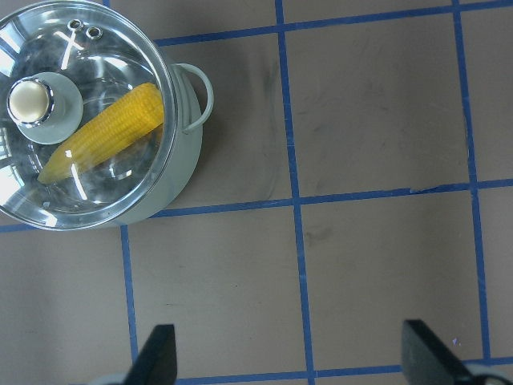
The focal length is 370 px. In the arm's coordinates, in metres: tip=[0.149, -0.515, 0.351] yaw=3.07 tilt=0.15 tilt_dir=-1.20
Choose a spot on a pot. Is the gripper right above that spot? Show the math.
Pot: pixel (187, 151)
Spot straight below the gripper: (285, 245)
Offset right in the picture: about -0.114 m
Offset up in the picture: about 0.121 m
Picture right, in the arm's axes = (cos(yaw), sin(yaw)) = (cos(3.07), sin(3.07)) = (-0.997, 0.072)
Picture up, in the arm's axes = (-sin(yaw), cos(yaw)) = (-0.072, -0.997)
Move = offset right * picture right + offset up * picture up = -0.114 * (-0.997, 0.072) + 0.121 * (-0.072, -0.997) = (0.105, -0.129) m
Goal = tip + move = (0.149, -0.515) + (0.105, -0.129) = (0.254, -0.644) m
Length of the move = sqrt(0.105^2 + (-0.129)^2) = 0.166 m
Lined up (within 0.02 m)? 0.166 >= 0.02, so no
